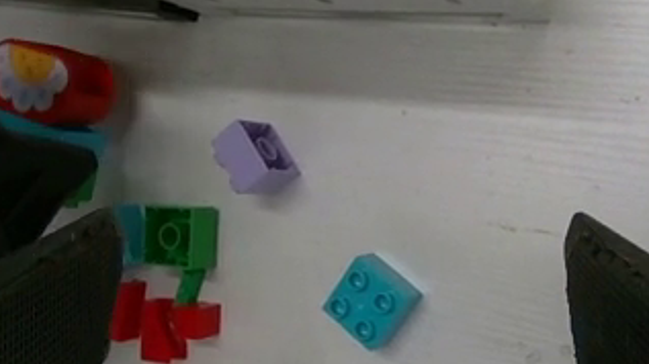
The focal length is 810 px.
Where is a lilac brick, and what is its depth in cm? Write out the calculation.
Location: (254, 156)
Edges: (231, 123), (273, 191)
Apparent size = sqrt((273 - 231)^2 + (191 - 123)^2) = 80 px
True size ≈ 4.0 cm
Depth = focal length * true size / apparent size = 810 * 4.0 / 80 = 40.5 cm
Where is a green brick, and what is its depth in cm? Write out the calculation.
Location: (181, 234)
Edges: (182, 207), (182, 268)
Apparent size = 268 - 207 = 61 px
True size ≈ 3.2 cm
Depth = focal length * true size / apparent size = 810 * 3.2 / 61 = 42.5 cm
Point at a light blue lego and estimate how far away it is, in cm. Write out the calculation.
Location: (371, 301)
Edges: (348, 330), (396, 272)
Apparent size = sqrt((396 - 348)^2 + (330 - 272)^2) = 75 px
True size ≈ 3.5 cm
Depth = focal length * true size / apparent size = 810 * 3.5 / 75 = 37.8 cm
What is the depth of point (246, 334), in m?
0.417
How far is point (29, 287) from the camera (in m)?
0.110
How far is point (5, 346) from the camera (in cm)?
10.2
